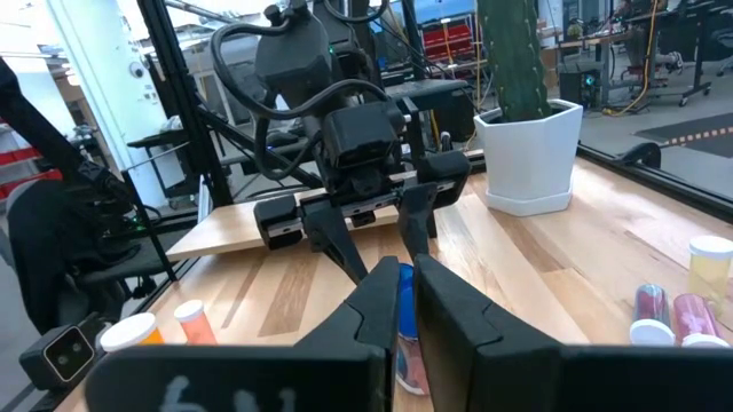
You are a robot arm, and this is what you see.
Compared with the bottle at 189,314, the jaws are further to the right in the image.
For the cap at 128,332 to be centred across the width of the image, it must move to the right.
